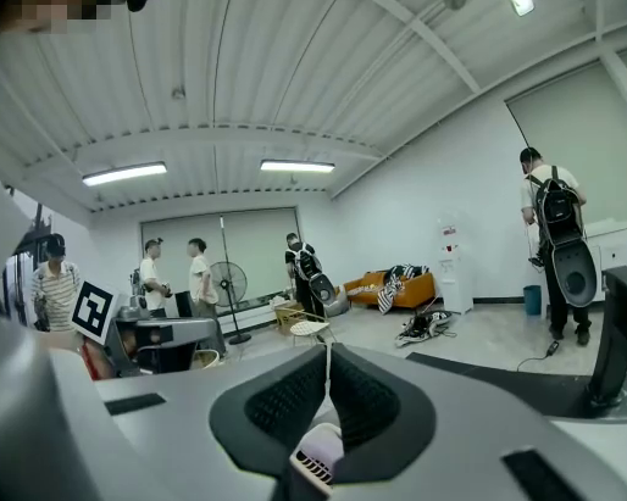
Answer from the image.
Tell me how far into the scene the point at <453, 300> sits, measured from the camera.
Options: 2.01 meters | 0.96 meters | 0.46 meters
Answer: 2.01 meters
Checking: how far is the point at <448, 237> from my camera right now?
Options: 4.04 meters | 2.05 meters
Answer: 2.05 meters
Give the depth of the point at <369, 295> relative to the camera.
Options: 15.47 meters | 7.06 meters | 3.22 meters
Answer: 3.22 meters
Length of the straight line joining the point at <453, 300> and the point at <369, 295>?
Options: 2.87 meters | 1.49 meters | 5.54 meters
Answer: 1.49 meters
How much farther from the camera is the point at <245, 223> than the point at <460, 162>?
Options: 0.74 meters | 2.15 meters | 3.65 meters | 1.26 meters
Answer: 2.15 meters
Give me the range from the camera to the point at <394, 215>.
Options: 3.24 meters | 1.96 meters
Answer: 3.24 meters
